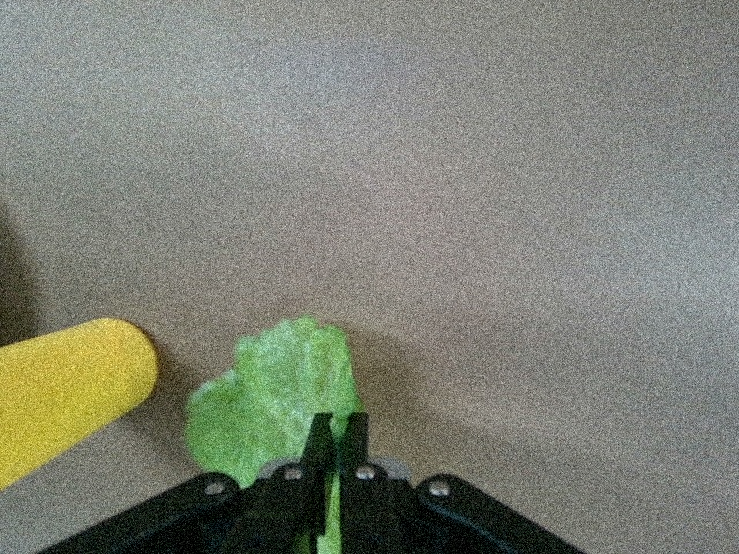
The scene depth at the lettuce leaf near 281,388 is 0.187 m.
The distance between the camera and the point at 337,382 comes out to 0.171 m.
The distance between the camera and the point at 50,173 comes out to 0.215 m.
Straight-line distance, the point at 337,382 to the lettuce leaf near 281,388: 0.030 m.
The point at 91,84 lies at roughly 0.205 m from the camera.
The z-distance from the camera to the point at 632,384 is 0.181 m.
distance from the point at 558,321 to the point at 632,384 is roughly 0.040 m
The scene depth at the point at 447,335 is 0.191 m.
